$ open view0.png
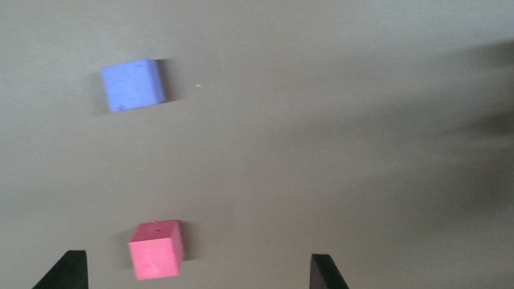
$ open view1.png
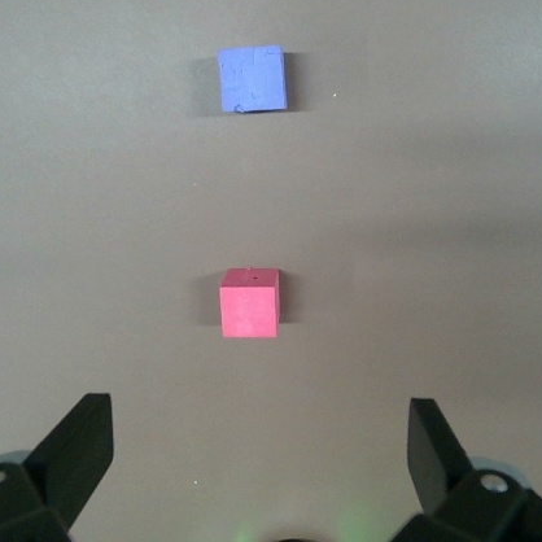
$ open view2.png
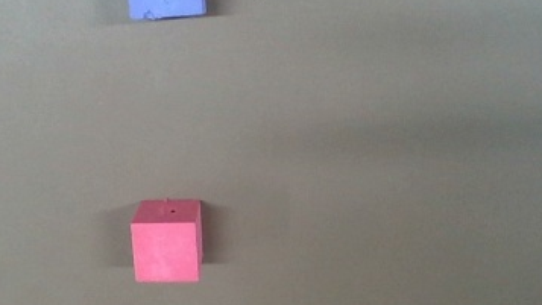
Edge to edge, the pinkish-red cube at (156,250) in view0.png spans 3.2 inches.
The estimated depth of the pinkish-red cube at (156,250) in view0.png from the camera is 20.8 inches.
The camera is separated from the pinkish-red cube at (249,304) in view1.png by 21.4 inches.
